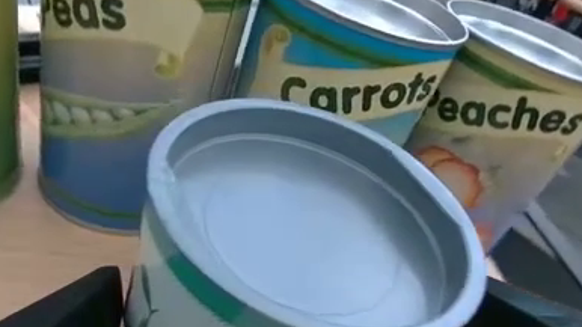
In the real scene, point <418, 172> and point <258, 67> are separated by 2.6 inches, point to point.
In terms of distance to the camera, between point <166, 315> and point <258, 125> the larger belongs to point <258, 125>.
Along the camera's viewing axis, point <418, 172> is 4.3 inches out.
The distance between the lens and point <153, 11> is 5.1 inches.
Point <258, 67> has a depth from the camera of 6.1 inches.
From point <166, 315> to point <115, 308> it is 0.8 inches.
The estimated depth of point <178, 216> from the camera is 3.1 inches.
The camera depth at point <115, 308> is 3.8 inches.
